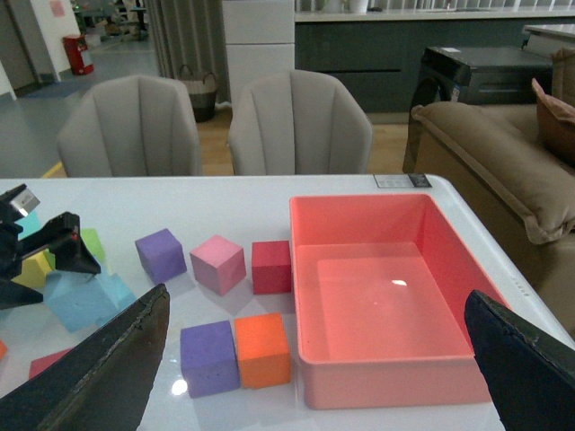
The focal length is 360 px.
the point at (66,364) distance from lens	6.9 centimeters.
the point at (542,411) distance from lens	7.4 centimeters.
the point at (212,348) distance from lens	41.3 centimeters.
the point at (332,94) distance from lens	111.5 centimeters.
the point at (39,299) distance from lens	44.9 centimeters.
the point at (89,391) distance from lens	6.6 centimeters.
